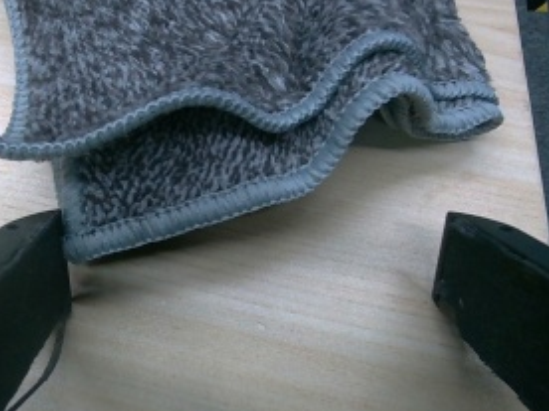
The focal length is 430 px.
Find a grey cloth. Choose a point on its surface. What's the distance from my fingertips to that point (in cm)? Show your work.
Where the fingertips would meet: at (248, 235), depth ≈ 11.2 cm
Grey cloth: at (231, 94), depth ≈ 7.8 cm
Ahead = object depth - fingertip depth = 7.8 - 11.2 = -3.4 cm
Right of the fingertips ≈ -0.6 cm
Down from the fingertips ≈ -2.8 cm
Straight-line distance = √(ahead² + right² + down²) = √((-3.4)² + (-0.6)² + (-2.8)²) = 4.4 cm
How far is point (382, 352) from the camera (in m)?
0.096
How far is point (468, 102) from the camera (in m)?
0.101
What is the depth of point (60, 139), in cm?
7.8
